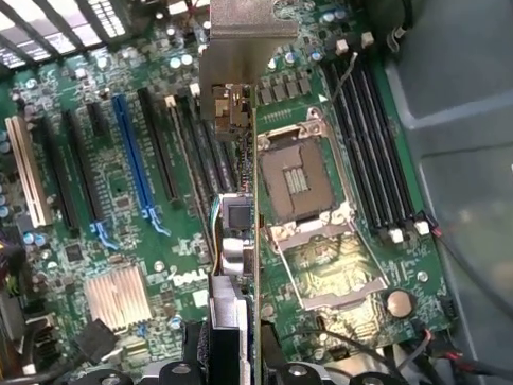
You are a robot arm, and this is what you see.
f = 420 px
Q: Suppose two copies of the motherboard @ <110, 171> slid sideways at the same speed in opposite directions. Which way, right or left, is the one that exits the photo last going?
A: Right.
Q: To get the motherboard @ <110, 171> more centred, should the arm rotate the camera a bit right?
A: No.
